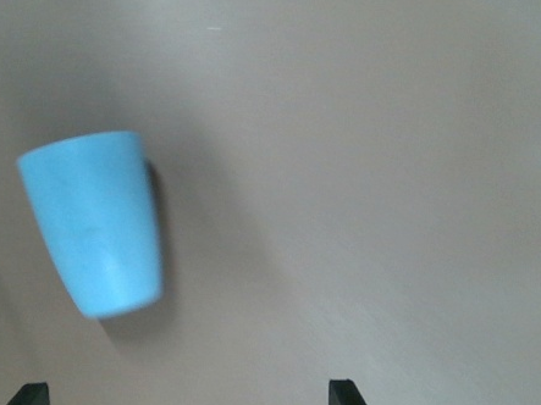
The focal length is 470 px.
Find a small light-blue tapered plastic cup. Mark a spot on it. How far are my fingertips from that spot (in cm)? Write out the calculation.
Where the fingertips would meet: pixel (190, 388), depth ≈ 16.4 cm
Small light-blue tapered plastic cup: pixel (87, 183), depth ≈ 26.5 cm
Ahead = object depth - fingertip depth = 26.5 - 16.4 = 10.1 cm
Right of the fingertips ≈ -6.4 cm
Down from the fingertips ≈ -7.8 cm
Straight-line distance = √(ahead² + right² + down²) = √(10.1² + (-6.4)² + (-7.8)²) = 14.3 cm
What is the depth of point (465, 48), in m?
0.319
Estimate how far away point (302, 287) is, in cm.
32.1
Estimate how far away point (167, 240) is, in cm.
32.7
